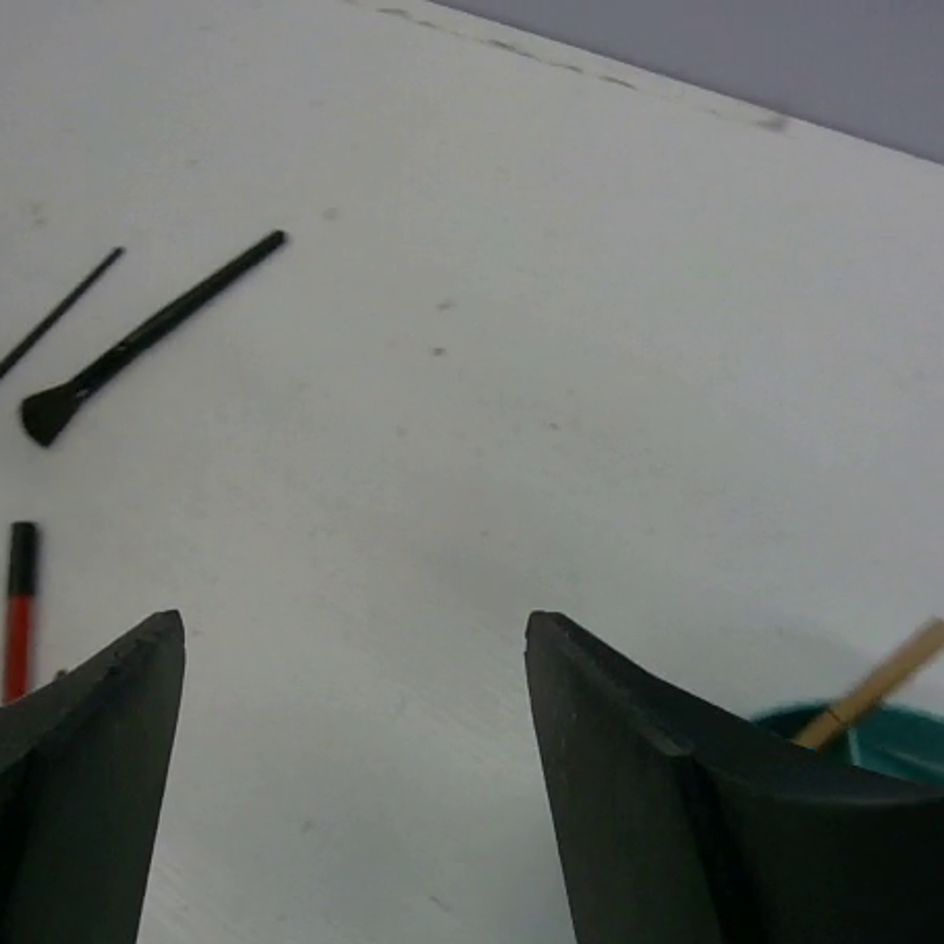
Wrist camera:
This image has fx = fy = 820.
(1) If the wooden stick located at [874, 681] marks the destination, how far should the teal container located at [911, 733] travel left/right, up/down and forward/back as the camera sees it?
Solution: 2.4cm to the left; 2.0cm up; 2.0cm back.
(2) From the camera's point of view, does the wooden stick located at [874, 681] need to move closer or farther to get to the brush located at [154, 332]?
Solution: Farther.
(3) To get to the teal container located at [911, 733], must the brush located at [154, 332] move right or left in the picture?
Solution: Right.
(4) Tell me whether the teal container located at [911, 733] needs to go down or up in the image to reach the brush located at [154, 332].
Solution: Up.
